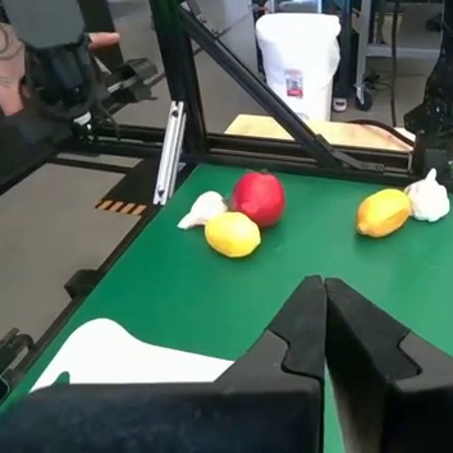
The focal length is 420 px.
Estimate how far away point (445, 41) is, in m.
0.489
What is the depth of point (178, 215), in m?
0.565
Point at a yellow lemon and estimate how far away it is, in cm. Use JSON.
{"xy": [230, 229], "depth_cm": 47.6}
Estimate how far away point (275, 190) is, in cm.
51.1
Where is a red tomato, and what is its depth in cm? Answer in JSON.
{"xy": [260, 201], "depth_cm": 49.9}
